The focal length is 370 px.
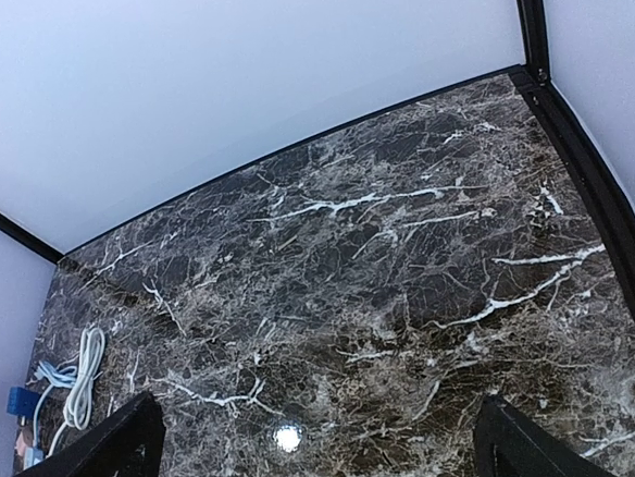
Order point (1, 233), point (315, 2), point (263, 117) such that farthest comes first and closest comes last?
point (1, 233), point (263, 117), point (315, 2)

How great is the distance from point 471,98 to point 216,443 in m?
0.541

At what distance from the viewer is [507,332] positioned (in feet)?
0.983

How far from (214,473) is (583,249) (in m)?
0.456

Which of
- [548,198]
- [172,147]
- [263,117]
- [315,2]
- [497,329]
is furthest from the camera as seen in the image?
[172,147]

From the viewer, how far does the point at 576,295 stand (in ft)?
0.922

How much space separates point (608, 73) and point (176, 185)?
70.0cm

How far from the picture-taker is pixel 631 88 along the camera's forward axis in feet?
0.813

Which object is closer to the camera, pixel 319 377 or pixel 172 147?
pixel 319 377

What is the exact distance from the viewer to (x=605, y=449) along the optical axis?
206mm

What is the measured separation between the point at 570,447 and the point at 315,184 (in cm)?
43.1

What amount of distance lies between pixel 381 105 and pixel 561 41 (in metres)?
0.280

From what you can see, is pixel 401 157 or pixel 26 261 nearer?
pixel 401 157

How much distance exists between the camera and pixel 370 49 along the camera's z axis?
0.459 meters

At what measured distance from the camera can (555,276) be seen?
0.986 ft

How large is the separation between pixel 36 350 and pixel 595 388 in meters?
1.031

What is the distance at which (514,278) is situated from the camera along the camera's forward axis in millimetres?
320

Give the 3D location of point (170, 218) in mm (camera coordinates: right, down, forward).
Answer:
(-271, -36, 651)

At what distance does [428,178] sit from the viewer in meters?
0.426

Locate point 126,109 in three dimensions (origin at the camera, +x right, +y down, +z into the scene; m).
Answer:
(-0.311, -0.209, 0.529)

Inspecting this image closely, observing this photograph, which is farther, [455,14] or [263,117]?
[263,117]

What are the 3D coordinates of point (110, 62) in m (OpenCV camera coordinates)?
(-0.310, -0.260, 0.455)

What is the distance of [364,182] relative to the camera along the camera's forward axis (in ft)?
1.546
